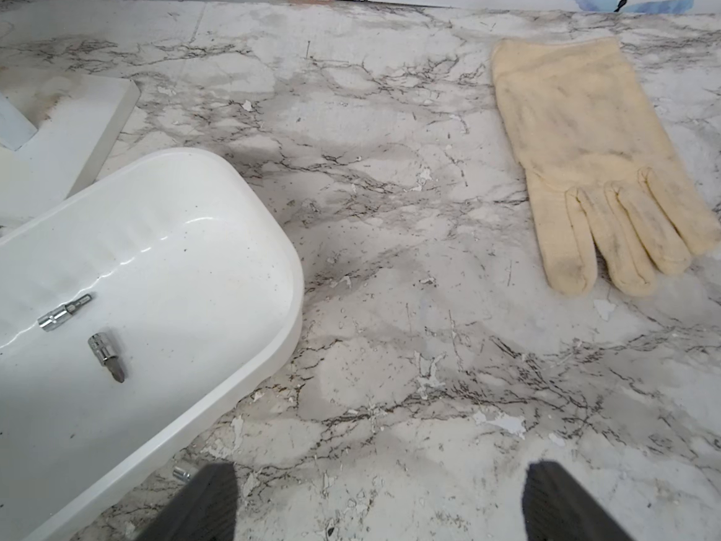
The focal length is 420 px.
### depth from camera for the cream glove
roughly 0.339 m

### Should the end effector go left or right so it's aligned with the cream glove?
right

